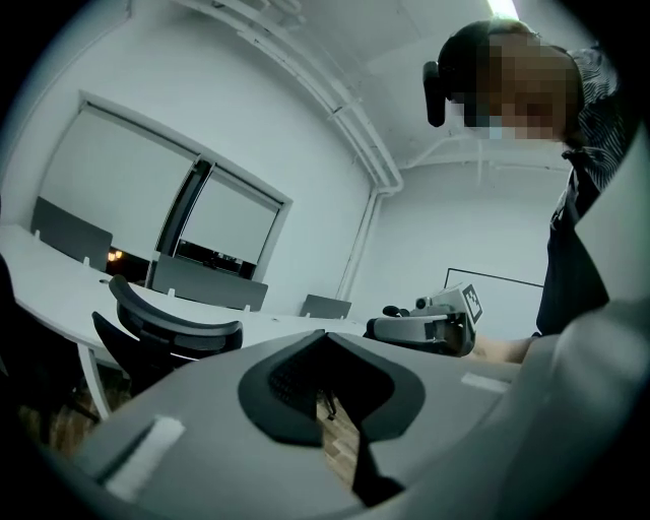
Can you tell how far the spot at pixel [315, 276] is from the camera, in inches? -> 66.1 in
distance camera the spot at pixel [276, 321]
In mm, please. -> 1163 mm
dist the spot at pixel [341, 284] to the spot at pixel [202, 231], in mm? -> 1662 mm
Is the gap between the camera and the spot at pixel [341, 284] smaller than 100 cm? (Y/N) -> N
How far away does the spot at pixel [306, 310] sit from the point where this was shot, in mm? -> 1516 mm
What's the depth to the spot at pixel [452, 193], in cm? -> 171.1 cm
